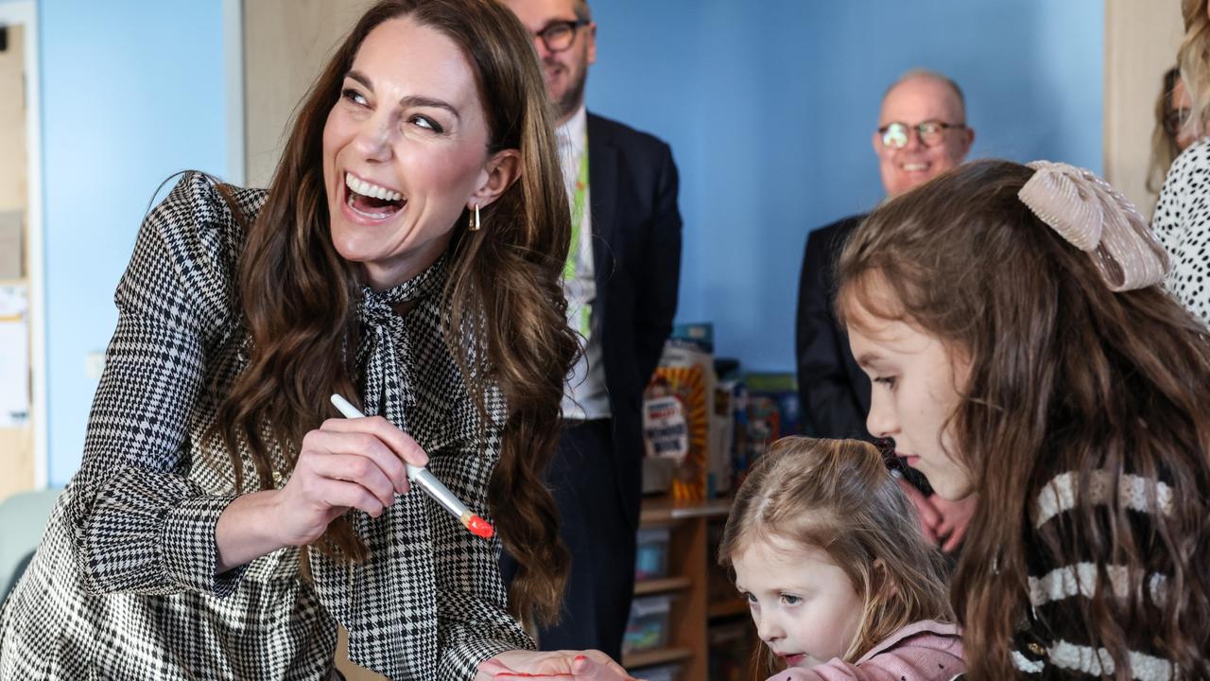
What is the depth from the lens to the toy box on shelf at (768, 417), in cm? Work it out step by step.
Edge pixels: (745, 373), (753, 460)
Physical size parallel to the image plane: about 25.2 cm
Size in pixels = sqrt((753 - 745)^2 + (460 - 373)^2) = 87 px
Focal length: about 1200 px
Depth = focal length * physical size / size in pixels = 1200 * 25.2 / 87 = 347.6 cm
